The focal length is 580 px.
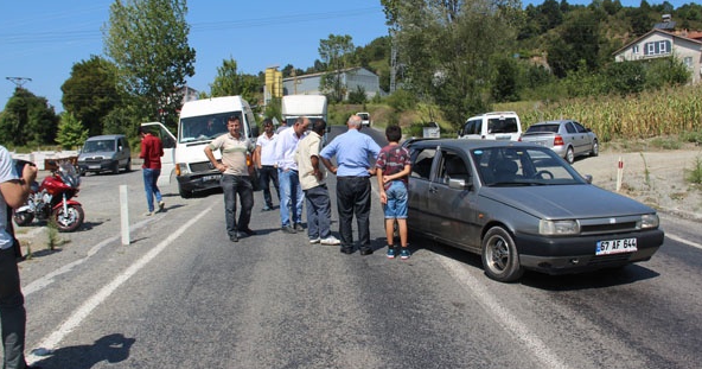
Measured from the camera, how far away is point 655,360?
421 cm

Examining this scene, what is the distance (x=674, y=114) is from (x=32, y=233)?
83.3 ft

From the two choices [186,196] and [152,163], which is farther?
[186,196]

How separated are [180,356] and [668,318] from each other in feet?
13.6

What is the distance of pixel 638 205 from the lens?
20.4 feet

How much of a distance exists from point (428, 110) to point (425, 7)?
6.36m

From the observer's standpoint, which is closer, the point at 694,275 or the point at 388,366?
the point at 388,366

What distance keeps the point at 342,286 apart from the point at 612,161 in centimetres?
1687

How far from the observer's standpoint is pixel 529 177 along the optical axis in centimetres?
698

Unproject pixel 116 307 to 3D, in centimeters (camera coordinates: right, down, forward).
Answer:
(-227, 119, 560)

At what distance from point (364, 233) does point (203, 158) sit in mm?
8794

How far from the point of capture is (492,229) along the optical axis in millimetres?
6337

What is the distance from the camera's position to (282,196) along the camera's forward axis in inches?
386

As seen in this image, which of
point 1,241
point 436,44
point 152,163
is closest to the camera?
point 1,241

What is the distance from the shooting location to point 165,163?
17.5 meters

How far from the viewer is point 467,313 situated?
5.26 metres

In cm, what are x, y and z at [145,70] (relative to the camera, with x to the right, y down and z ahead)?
(-1200, -664, 3361)

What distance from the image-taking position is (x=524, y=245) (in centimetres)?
584

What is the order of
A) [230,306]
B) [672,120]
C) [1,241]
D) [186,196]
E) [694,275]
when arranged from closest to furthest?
[1,241], [230,306], [694,275], [186,196], [672,120]

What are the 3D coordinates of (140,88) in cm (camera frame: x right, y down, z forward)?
(-1262, -576, 3454)

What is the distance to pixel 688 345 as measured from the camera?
14.7 feet

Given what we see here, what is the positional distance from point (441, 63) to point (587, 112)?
30.0 ft

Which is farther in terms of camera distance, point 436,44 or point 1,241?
point 436,44
